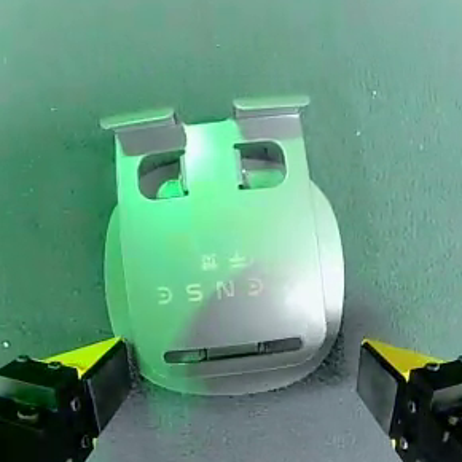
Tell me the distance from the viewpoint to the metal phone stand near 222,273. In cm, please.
9.5
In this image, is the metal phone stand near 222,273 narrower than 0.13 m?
yep
